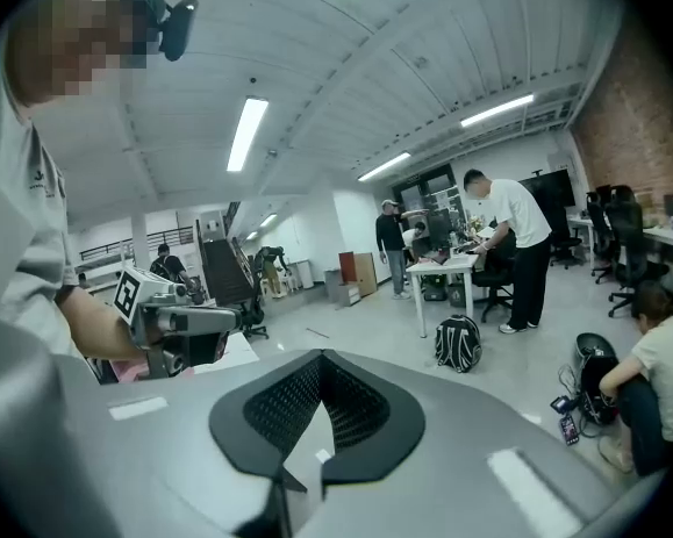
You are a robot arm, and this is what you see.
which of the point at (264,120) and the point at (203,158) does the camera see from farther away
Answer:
the point at (203,158)
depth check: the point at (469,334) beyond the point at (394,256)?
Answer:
no
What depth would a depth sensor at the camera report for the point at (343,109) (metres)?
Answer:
1.82 metres
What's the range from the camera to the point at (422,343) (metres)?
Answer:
1.61 metres
